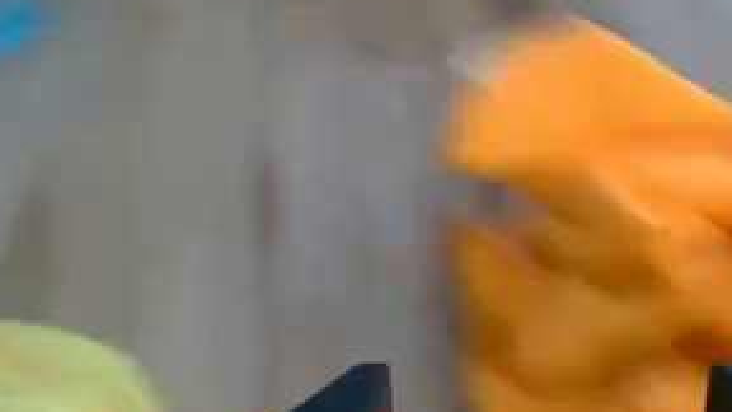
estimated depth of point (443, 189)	38.6 cm
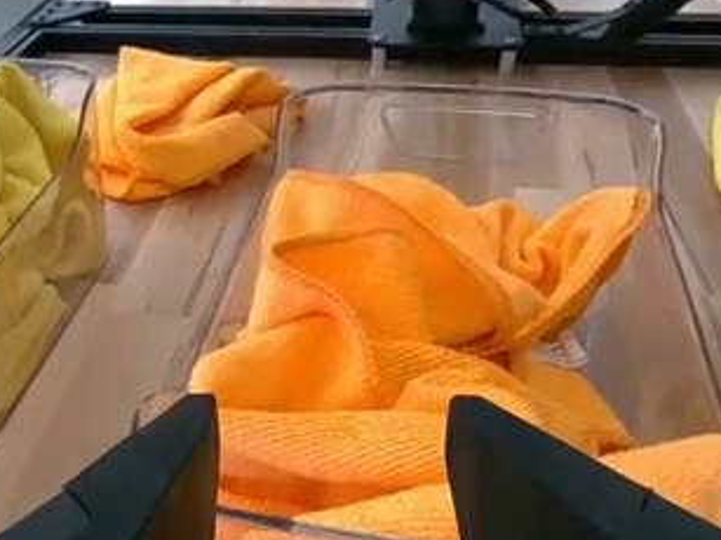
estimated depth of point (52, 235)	37.5 cm
